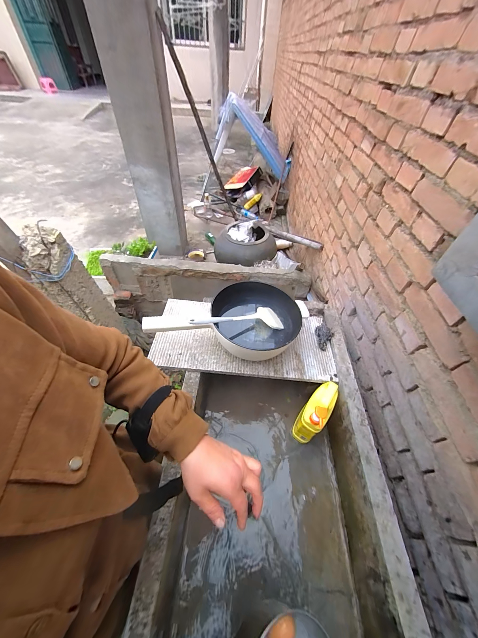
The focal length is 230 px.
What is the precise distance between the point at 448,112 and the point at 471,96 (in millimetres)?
54

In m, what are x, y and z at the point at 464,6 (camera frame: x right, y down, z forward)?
(0.493, -0.682, 0.503)

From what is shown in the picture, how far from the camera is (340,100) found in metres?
1.135

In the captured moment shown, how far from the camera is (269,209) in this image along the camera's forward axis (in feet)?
7.668

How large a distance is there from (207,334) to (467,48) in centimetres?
91.1

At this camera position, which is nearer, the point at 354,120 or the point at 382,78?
the point at 382,78

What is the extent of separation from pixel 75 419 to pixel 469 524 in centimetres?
68.7

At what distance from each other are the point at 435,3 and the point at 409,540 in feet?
4.398

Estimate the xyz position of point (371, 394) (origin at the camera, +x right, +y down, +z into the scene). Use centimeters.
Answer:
(43.1, 24.7, 75.1)

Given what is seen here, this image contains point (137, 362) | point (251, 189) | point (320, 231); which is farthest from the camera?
point (251, 189)

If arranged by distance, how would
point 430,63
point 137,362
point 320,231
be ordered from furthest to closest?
point 320,231, point 430,63, point 137,362

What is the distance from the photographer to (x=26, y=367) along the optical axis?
0.178 meters

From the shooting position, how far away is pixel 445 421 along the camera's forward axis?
0.489m

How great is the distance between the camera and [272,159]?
220.5cm

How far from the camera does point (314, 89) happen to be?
159.8 centimetres

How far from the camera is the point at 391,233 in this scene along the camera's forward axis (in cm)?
70.5

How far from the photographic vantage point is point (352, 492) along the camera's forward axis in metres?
0.598

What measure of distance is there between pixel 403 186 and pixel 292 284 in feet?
2.267

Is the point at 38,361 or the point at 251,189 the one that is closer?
the point at 38,361

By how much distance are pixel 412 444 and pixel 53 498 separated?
0.720 metres

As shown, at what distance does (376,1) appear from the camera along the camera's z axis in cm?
87.0

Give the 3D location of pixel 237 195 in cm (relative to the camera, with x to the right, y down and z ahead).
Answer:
(-1.5, -133.4, 247.9)

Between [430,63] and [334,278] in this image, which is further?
[334,278]
